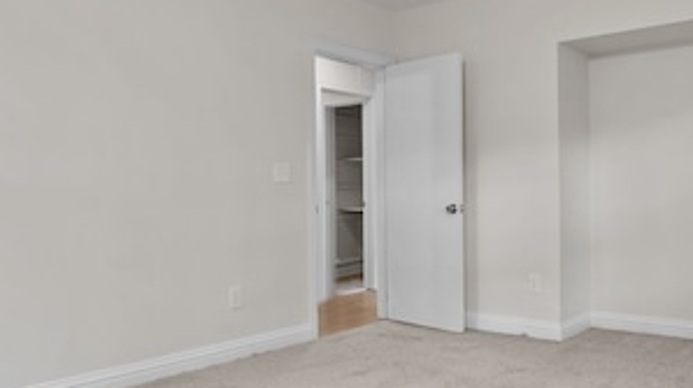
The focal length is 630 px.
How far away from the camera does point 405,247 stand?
4.80 meters

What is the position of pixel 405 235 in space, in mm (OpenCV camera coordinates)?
(481, 323, 4815)

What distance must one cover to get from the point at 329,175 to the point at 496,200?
9.64 ft

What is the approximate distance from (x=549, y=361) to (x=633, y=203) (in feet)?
4.62

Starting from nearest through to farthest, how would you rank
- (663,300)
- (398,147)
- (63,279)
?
(63,279) < (663,300) < (398,147)

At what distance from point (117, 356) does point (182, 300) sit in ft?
1.42

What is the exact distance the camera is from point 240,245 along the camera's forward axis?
3.96 m

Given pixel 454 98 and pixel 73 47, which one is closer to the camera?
pixel 73 47

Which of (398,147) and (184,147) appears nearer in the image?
(184,147)

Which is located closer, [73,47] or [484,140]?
[73,47]

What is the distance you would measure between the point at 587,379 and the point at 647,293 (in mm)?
1336

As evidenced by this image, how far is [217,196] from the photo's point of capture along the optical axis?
3.86 metres

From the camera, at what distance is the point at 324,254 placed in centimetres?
657

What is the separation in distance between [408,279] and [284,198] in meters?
1.20

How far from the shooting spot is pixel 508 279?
170 inches

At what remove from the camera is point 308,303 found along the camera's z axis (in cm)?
429

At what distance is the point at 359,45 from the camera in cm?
473

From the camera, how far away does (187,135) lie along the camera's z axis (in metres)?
3.73

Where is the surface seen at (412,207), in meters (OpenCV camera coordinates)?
(0.53, 0.11, 4.77)

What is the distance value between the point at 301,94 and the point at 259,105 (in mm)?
345

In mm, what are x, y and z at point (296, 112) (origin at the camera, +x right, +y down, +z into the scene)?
(-295, -532, 4264)

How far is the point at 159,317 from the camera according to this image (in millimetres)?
3593

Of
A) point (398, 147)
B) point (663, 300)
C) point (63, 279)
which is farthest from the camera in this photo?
point (398, 147)
